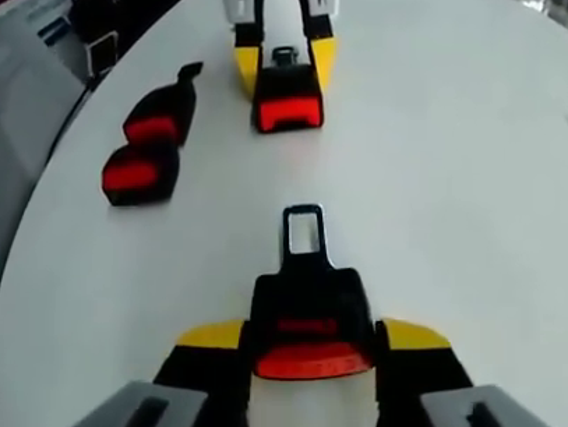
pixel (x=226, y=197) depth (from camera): 18.6 cm
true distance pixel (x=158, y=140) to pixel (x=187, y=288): 11.0 cm
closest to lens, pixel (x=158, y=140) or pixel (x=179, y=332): pixel (x=179, y=332)
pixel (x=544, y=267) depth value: 12.5 cm
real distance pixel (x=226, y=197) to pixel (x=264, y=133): 6.1 cm
